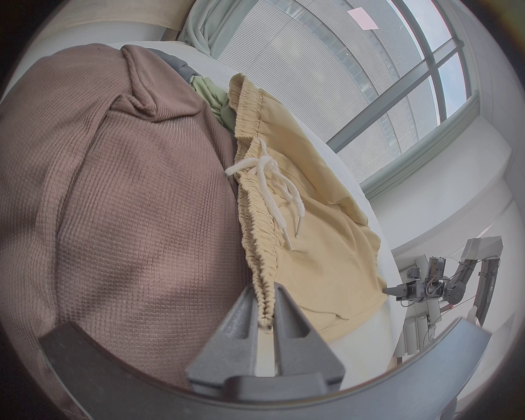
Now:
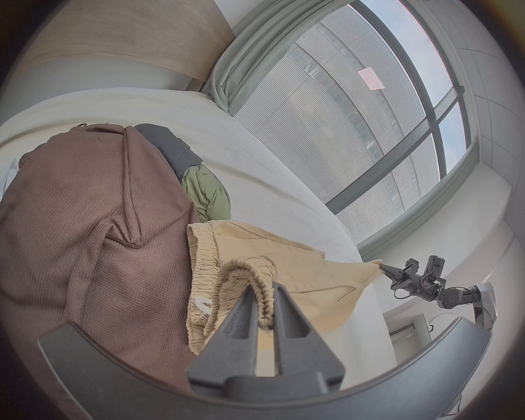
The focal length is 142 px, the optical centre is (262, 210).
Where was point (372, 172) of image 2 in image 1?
[367, 114]
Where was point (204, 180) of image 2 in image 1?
[213, 85]
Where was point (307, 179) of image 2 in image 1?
[301, 123]
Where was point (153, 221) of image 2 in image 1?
[168, 102]
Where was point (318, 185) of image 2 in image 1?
[313, 128]
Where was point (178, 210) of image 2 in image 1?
[191, 106]
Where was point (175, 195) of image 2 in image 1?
[187, 92]
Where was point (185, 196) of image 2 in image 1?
[196, 96]
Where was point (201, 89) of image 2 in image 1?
[177, 38]
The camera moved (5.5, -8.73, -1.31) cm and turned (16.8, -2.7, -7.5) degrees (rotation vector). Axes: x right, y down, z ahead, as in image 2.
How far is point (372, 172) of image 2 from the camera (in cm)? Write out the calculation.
In image 1: (367, 114)
Lens distortion: too large to triangulate
Depth ≈ 117.4 cm
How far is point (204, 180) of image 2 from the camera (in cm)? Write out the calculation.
In image 1: (213, 85)
Lens distortion: too large to triangulate
Depth ≈ 23.5 cm
